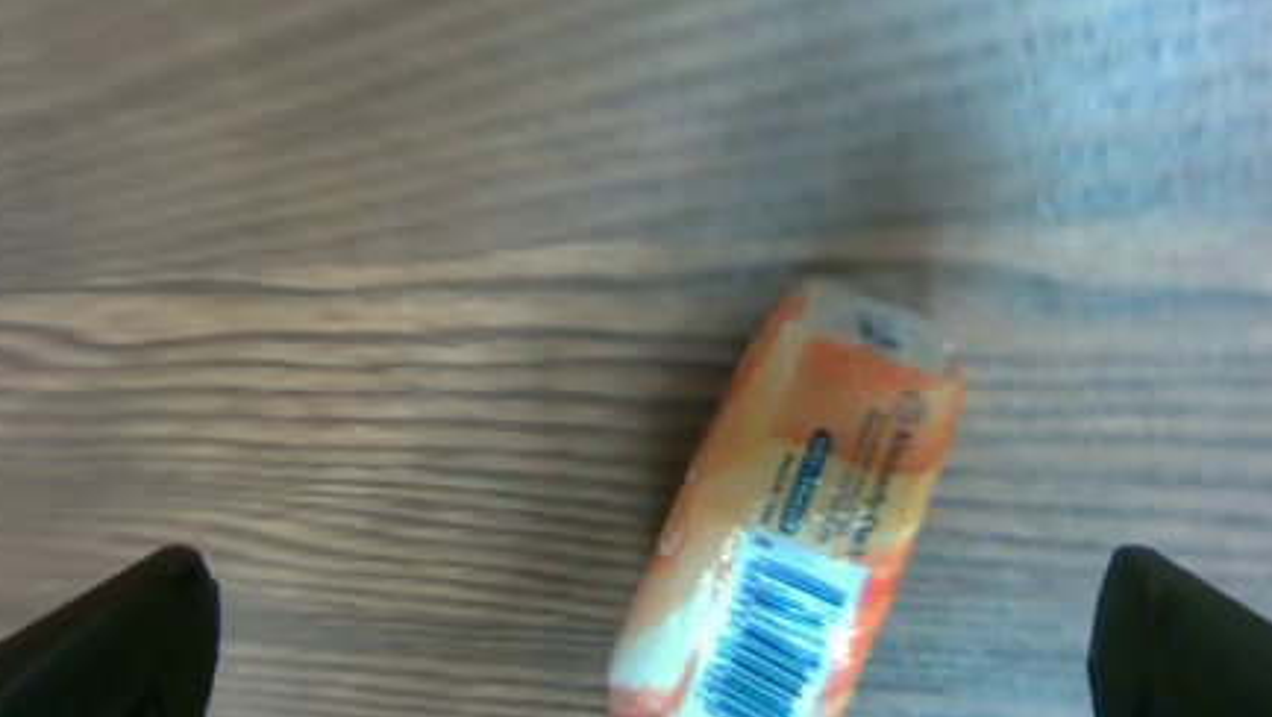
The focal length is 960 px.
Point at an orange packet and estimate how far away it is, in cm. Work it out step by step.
Position in the image: (785, 545)
Endpoints: (670, 513), (892, 605)
Size in the image = √((892 - 670)² + (605 - 513)²) = 240 px
True size ≈ 3.1 cm
Depth = focal length · true size / size in the image = 960 · 3.1 / 240 = 12.4 cm
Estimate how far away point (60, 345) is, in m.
0.216
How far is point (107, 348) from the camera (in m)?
0.213
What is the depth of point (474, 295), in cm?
18.7
